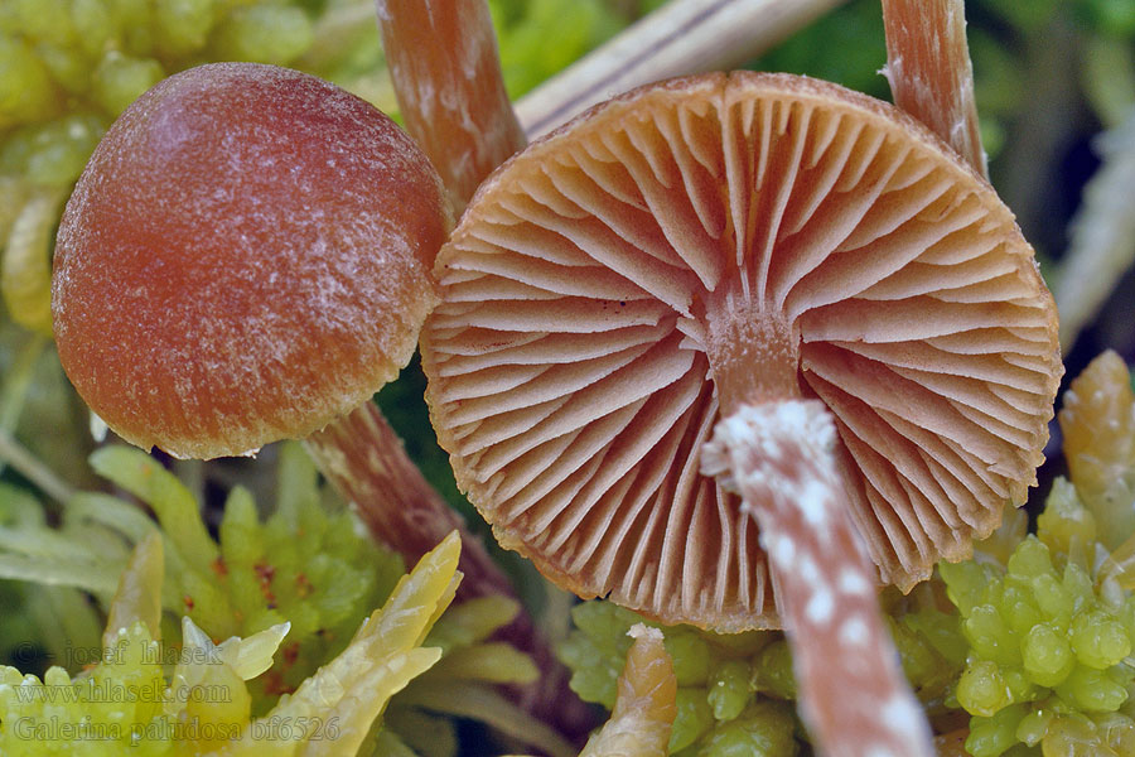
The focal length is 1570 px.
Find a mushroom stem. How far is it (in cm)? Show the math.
Pixel: (423, 530)
Endpoints: (334, 422), (587, 729)
Apparent size = √((587 − 334)² + (729 − 422)²) = 398 px
True size ≈ 1.4 cm
Depth = focal length × true size ÷ apparent size = 1570 × 1.4 ÷ 398 = 5.5 cm
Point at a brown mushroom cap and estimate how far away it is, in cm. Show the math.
Pixel: (670, 311)
Endpoints: (428, 366), (1053, 311)
Apparent size = √((1053 − 428)² + (366 − 311)²) = 627 px
True size ≈ 1.9 cm
Depth = focal length × true size ÷ apparent size = 1570 × 1.9 ÷ 627 = 4.8 cm
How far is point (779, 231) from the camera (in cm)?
4.7
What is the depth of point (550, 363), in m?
0.05
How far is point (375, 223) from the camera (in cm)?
4.4
